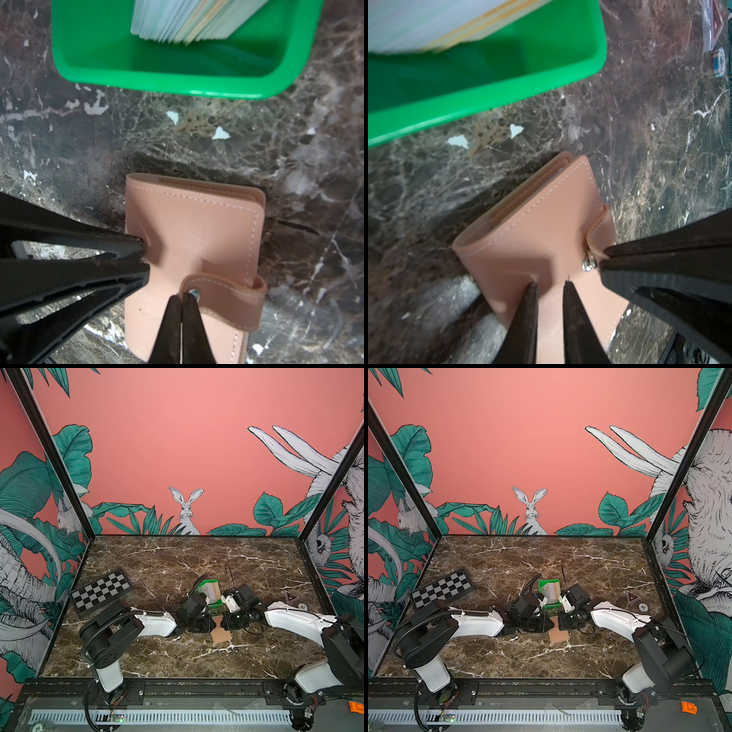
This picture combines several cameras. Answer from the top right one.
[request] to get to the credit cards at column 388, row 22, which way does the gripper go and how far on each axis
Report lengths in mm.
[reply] 42 mm to the left, 98 mm up, 6 mm forward
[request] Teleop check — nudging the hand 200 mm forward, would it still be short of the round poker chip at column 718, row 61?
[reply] yes
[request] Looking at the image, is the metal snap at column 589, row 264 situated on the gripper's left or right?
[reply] right
